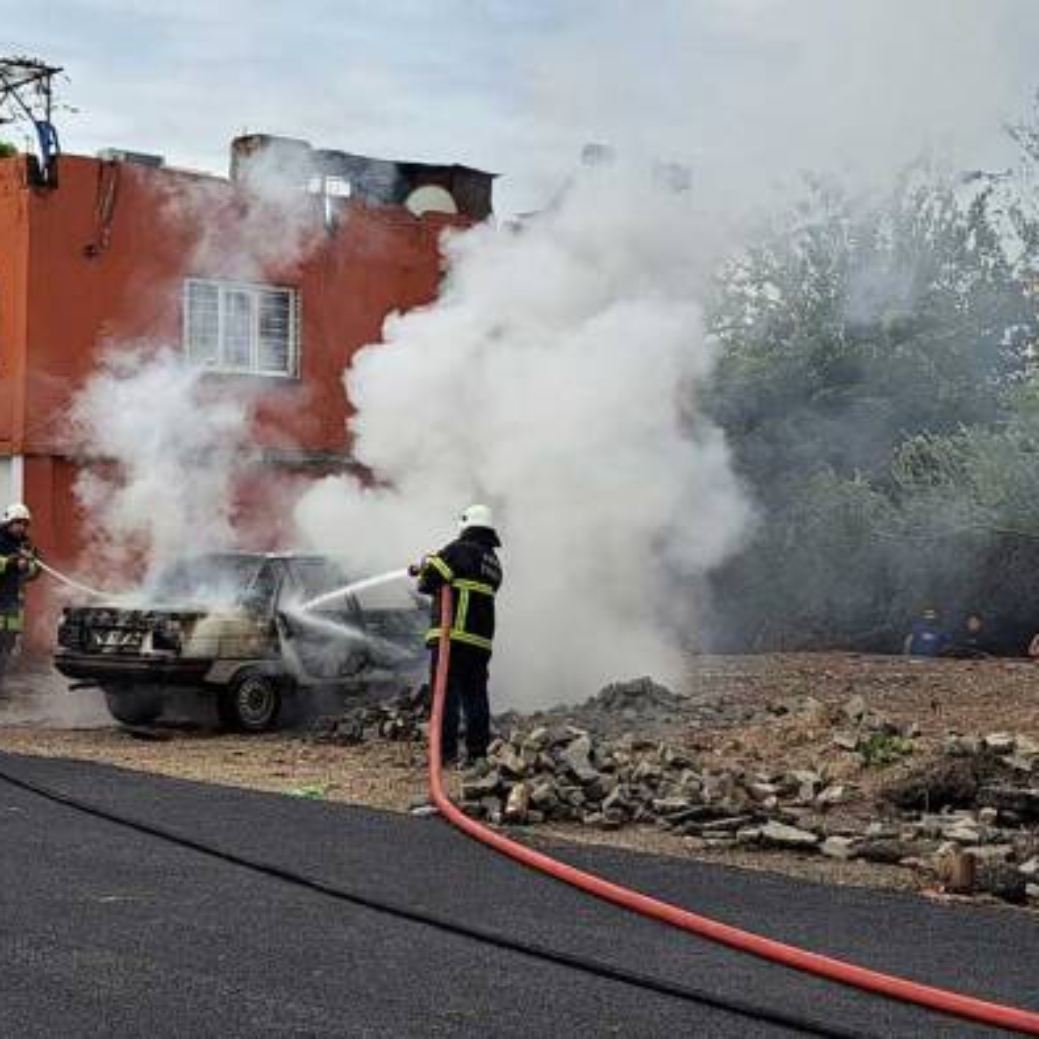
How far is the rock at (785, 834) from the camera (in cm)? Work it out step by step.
Edge pixels: (759, 829), (818, 840)
True size ≈ 33.3 cm
Size in the image = √((818 - 759)² + (840 - 829)²) = 60 px
Focal length ≈ 1970 px
Depth = focal length · true size / size in the image = 1970 · 33.3 / 60 = 1093.3 cm
